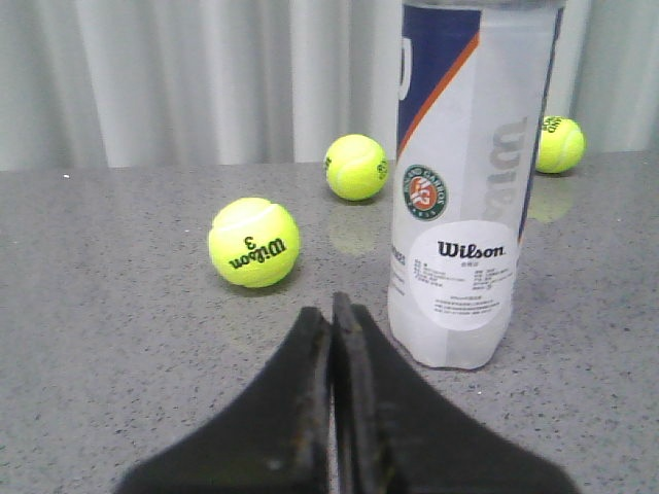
Input: what is distance of point [248, 466] to the camera
[inches] Use a full sentence.
Output: Relative to the camera, point [248, 466] sits at a depth of 2.3 in.
Input: Say the depth of point [298, 23]. [inches] Use a full sentence.
Output: The estimated depth of point [298, 23] from the camera is 22.4 in.
Input: Estimate depth: point [589, 320]. [inches] Use a full sentence.
Output: In this image, the depth of point [589, 320] is roughly 13.8 in.
Input: Let me know whether point [177, 456] is farther from the camera than 4 in. Reply YES or NO.
Output: NO.
